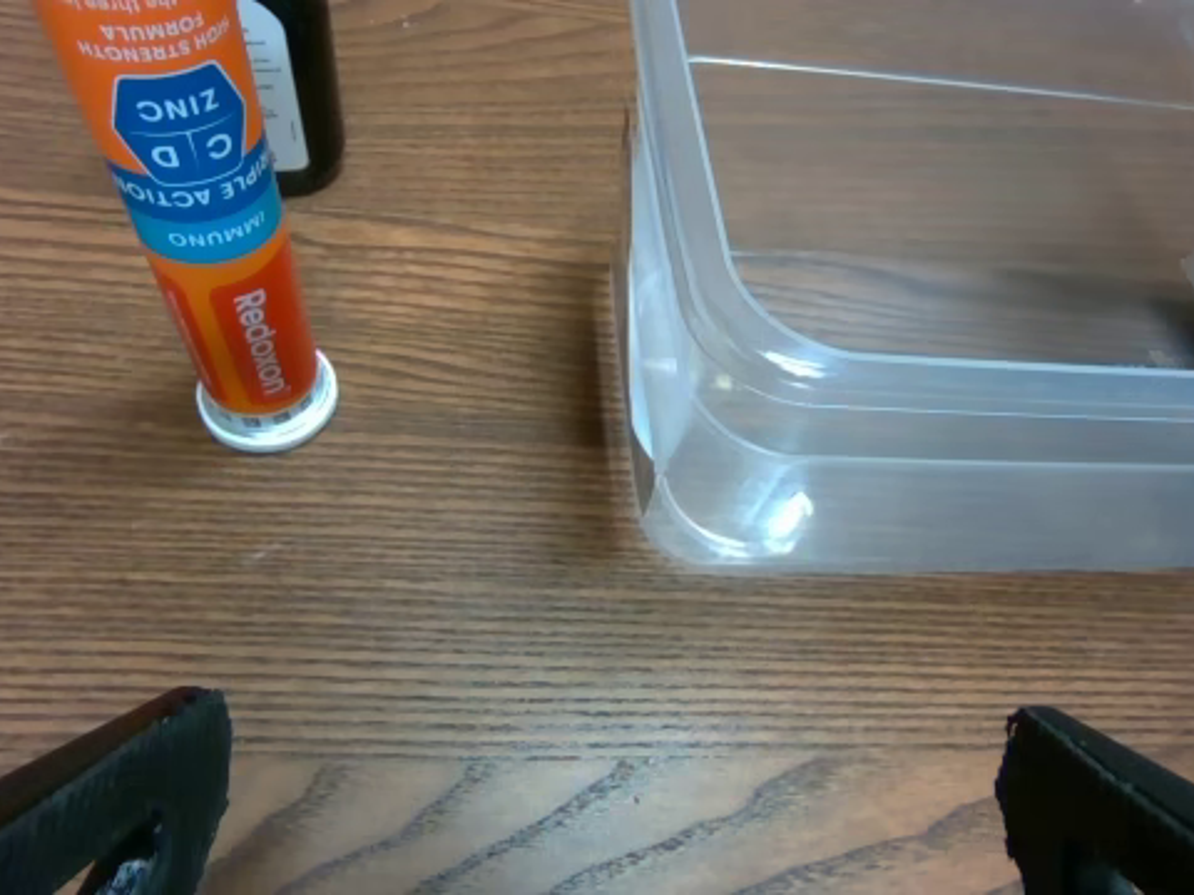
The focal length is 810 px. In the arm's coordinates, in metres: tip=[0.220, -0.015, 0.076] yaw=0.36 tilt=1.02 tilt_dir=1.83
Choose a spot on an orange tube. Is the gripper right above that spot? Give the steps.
Orange tube: at (152, 58)
Where the gripper would land: (537, 830)
Error right in the picture ~ -0.071 m
Error up in the picture ~ 0.090 m
Picture right, in the arm's axes = (cos(yaw), sin(yaw)) = (cos(0.36), sin(0.36)) = (0.936, 0.352)
Picture up, in the arm's axes = (-sin(yaw), cos(yaw)) = (-0.352, 0.936)
Move = error right * picture right + error up * picture up = -0.071 * (0.936, 0.352) + 0.090 * (-0.352, 0.936) = (-0.098, 0.059) m
New position = tip + move = (0.220, -0.015) + (-0.098, 0.059) = (0.122, 0.044) m
Length of the move = sqrt((-0.098)**2 + 0.059**2) = 0.114 m
Lined up (within 0.02 m)? 0.114 >= 0.02, so no
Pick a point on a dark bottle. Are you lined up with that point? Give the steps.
Dark bottle: at (314, 125)
Where the gripper would land: (537, 830)
Error right in the picture ~ -0.076 m
Error up in the picture ~ 0.180 m
Picture right, in the arm's axes = (cos(yaw), sin(yaw)) = (cos(0.36), sin(0.36)) = (0.936, 0.352)
Picture up, in the arm's axes = (-sin(yaw), cos(yaw)) = (-0.352, 0.936)
Move = error right * picture right + error up * picture up = -0.076 * (0.936, 0.352) + 0.180 * (-0.352, 0.936) = (-0.134, 0.142) m
New position = tip + move = (0.220, -0.015) + (-0.134, 0.142) = (0.086, 0.127) m
Length of the move = sqrt((-0.134)**2 + 0.142**2) = 0.195 m
Lined up (within 0.02 m)? 0.195 >= 0.02, so no
